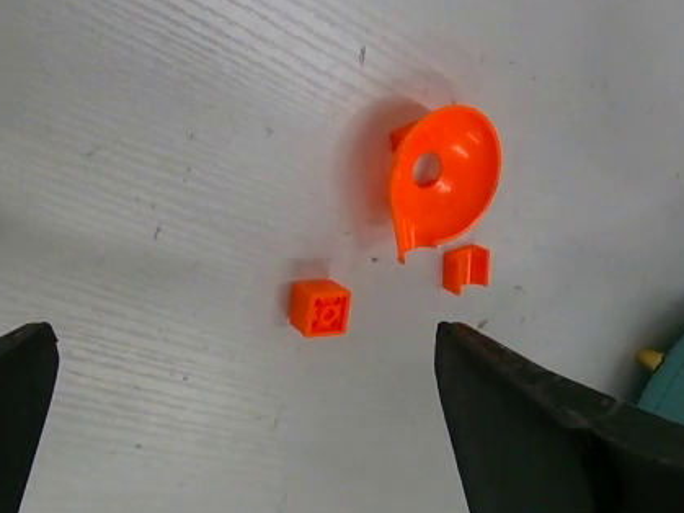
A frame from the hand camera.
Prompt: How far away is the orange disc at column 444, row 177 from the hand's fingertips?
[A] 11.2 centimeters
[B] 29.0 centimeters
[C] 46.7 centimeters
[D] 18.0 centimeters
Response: [A] 11.2 centimeters

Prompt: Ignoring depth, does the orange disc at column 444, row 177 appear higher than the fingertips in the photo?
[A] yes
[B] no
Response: [A] yes

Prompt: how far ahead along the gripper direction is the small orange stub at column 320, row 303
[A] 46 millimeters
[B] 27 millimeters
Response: [A] 46 millimeters

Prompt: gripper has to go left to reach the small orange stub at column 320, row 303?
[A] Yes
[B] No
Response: [B] No

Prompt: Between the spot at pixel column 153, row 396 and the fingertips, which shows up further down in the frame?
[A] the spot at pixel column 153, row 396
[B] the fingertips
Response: [A] the spot at pixel column 153, row 396

